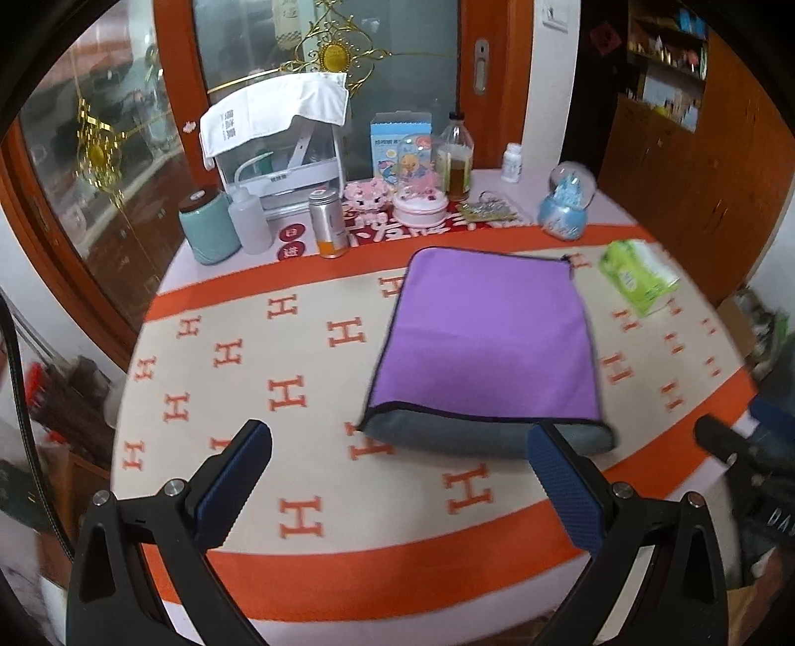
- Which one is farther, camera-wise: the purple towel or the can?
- the can
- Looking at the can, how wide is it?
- about 51 mm
